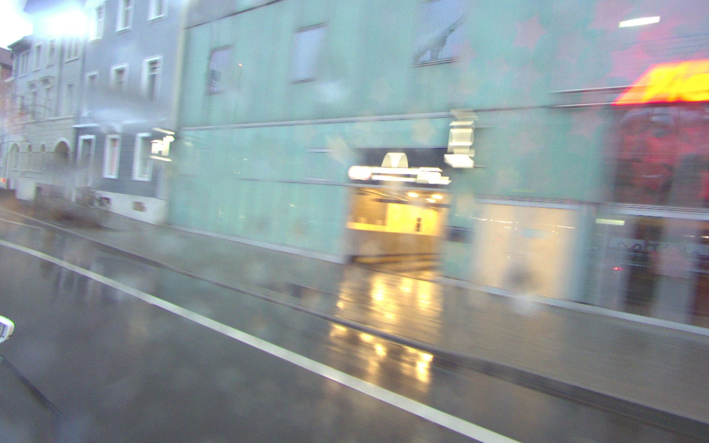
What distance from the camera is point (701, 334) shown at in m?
7.21

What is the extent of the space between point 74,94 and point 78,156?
4324 millimetres

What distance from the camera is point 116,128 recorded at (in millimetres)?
19466

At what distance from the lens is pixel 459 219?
993cm

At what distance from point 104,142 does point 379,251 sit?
17.6 m

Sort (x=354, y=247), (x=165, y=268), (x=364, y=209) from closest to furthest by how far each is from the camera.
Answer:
(x=165, y=268) → (x=354, y=247) → (x=364, y=209)

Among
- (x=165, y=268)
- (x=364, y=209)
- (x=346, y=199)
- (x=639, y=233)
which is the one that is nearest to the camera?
(x=639, y=233)

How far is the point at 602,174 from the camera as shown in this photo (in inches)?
322

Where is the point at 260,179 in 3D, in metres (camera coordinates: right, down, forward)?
(-3.67, -1.93, 14.06)

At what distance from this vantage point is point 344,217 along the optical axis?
1193 cm

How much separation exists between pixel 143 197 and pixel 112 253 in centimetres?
962

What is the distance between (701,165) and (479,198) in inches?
172

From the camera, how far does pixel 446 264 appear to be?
10101 mm

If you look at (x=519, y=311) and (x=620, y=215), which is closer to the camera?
(x=620, y=215)

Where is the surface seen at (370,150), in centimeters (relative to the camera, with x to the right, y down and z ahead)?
(47, -246, 1153)

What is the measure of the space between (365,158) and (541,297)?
6277 millimetres

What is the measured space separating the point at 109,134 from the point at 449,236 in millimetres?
20279

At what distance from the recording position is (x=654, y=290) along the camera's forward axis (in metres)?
7.65

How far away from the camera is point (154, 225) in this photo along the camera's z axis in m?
17.4

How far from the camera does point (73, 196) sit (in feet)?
74.6

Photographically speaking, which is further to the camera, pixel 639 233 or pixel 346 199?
pixel 346 199

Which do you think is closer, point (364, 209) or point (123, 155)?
point (123, 155)

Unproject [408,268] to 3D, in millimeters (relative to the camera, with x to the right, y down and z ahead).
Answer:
(1918, 1278, 13228)
